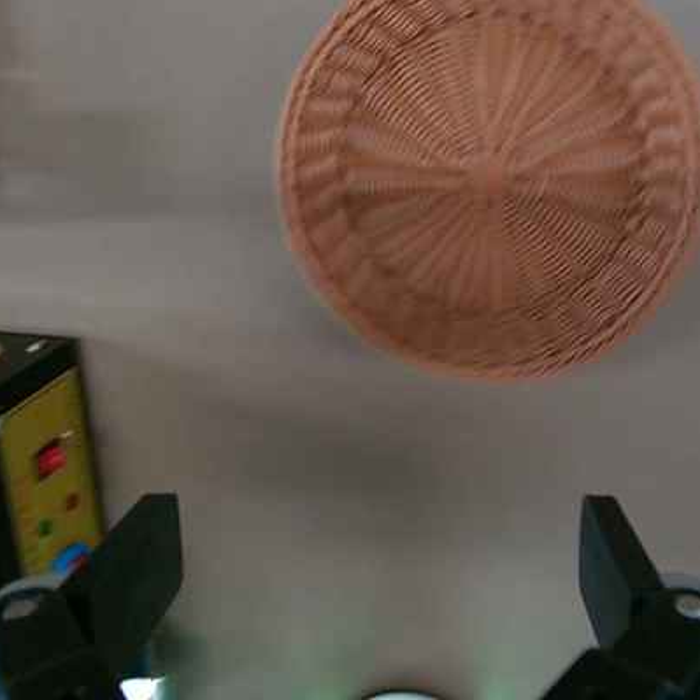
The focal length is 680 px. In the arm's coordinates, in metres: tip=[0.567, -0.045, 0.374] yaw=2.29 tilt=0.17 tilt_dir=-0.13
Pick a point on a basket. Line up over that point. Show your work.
Basket: pixel (493, 165)
Spot straight below the gripper: (479, 223)
Offset right in the image ~ 0.009 m
Offset up in the image ~ 0.044 m
Image right, in the arm's axes = (cos(yaw), sin(yaw)) = (cos(2.29), sin(2.29)) = (-0.659, 0.752)
Image up, in the arm's axes = (-sin(yaw), cos(yaw)) = (-0.752, -0.659)
Move = offset right * image right + offset up * image up = 0.009 * (-0.659, 0.752) + 0.044 * (-0.752, -0.659) = (-0.039, -0.022) m
Target = tip + move = (0.567, -0.045) + (-0.039, -0.022) = (0.528, -0.067) m
Length of the move = sqrt((-0.039)**2 + (-0.022)**2) = 0.045 m
Lined up before moving (within 0.02 m)? 0.045 >= 0.02, so no
